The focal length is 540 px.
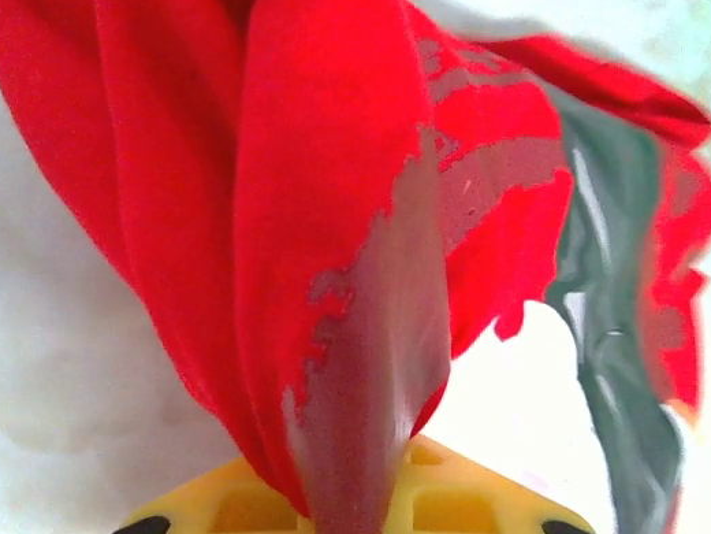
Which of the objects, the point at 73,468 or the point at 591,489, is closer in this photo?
the point at 73,468

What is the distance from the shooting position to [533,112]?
0.20 meters

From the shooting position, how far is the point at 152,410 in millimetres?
146

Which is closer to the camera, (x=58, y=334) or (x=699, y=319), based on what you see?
(x=58, y=334)

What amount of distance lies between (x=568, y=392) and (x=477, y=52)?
13.3 cm

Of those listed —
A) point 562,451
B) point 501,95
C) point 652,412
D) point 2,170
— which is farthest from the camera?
point 652,412

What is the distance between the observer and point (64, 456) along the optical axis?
136 mm

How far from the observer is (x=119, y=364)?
14.3cm

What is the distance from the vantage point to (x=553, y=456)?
0.21 m

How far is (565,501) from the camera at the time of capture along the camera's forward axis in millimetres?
208

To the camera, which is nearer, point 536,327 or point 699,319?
point 536,327

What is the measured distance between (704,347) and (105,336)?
9.89 inches

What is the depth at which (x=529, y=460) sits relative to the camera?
0.20 metres

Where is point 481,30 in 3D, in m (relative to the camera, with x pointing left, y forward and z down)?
(-0.046, 0.196, -0.087)

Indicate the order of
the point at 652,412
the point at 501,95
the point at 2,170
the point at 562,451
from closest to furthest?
the point at 2,170 → the point at 501,95 → the point at 562,451 → the point at 652,412

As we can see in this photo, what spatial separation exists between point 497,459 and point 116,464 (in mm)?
128

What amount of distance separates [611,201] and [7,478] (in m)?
0.23

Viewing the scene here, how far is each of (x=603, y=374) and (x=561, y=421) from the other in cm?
2.8

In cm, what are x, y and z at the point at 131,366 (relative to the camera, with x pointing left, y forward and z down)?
(6.0, 14.4, 2.7)

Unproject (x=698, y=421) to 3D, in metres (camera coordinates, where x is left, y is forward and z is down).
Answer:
(-0.156, 0.244, 0.070)

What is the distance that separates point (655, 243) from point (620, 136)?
1.96 inches

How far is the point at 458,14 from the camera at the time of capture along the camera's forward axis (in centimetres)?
19.2

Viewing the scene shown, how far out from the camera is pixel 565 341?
210 millimetres
